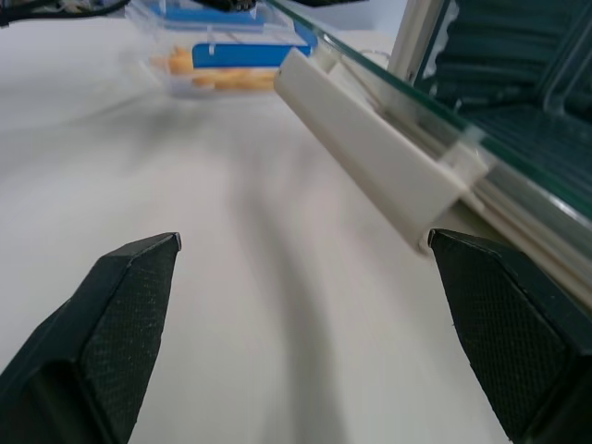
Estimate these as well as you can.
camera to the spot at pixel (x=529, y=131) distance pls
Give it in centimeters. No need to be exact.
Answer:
Approximately 34 cm.
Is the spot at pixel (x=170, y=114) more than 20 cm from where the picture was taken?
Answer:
Yes.
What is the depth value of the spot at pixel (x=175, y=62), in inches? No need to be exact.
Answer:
Approximately 13 in.
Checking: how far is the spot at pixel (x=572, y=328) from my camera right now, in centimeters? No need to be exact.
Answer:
Approximately 6 cm.
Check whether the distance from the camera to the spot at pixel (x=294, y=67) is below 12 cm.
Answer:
No.
